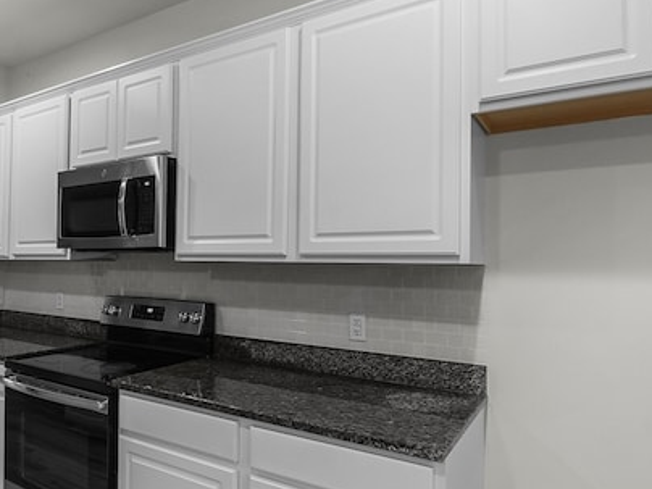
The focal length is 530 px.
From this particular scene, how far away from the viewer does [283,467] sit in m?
1.58

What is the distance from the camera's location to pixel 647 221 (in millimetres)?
1771

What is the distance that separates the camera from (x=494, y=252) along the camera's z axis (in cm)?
197

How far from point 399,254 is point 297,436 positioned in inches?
26.3

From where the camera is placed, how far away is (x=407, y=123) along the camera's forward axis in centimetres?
179

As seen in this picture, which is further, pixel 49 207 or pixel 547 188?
pixel 49 207

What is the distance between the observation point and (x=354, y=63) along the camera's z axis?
1889 mm

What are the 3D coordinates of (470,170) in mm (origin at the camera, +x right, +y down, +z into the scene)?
(431, -223, 1712)

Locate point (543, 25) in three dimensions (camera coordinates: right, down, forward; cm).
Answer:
(60, -62, 163)

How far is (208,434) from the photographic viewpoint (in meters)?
1.71

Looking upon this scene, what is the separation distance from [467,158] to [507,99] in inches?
7.9

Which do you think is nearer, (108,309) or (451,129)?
(451,129)

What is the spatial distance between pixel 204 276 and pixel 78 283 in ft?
3.42

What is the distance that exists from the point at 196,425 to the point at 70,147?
1.75 m

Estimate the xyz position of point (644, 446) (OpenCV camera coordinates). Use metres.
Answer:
(0.97, 0.62, 1.74)

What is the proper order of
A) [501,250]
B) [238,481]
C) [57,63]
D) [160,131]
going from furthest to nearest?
[57,63] > [160,131] > [501,250] > [238,481]

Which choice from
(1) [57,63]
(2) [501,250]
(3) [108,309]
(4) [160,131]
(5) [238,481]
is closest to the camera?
(5) [238,481]

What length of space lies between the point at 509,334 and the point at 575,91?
32.0 inches

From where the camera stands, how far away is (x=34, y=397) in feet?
7.00

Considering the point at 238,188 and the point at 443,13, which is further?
the point at 238,188

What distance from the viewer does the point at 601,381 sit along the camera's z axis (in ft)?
5.93

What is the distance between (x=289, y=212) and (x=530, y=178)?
32.8 inches

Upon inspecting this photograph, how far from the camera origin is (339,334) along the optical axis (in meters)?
2.21
